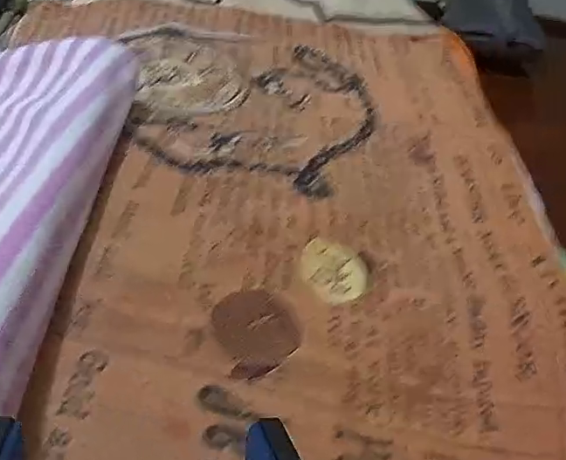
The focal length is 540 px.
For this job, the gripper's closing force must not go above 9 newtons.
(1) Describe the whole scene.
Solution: A large orange-brown cloth printed with dark writing, a looping black outline and round patches fills most of the view. A pink and white striped cloth lies over its left side. A dark grey item and a dark brown surface show at the upper right.
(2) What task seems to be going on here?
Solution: Probably handling or arranging cloth
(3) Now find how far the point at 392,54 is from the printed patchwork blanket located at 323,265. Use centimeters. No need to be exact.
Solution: 29
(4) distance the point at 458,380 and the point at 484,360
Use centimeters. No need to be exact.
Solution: 2
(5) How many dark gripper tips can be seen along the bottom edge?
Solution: Two
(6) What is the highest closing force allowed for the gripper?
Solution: 9 newtons
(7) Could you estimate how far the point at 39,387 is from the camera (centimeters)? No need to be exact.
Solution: 15
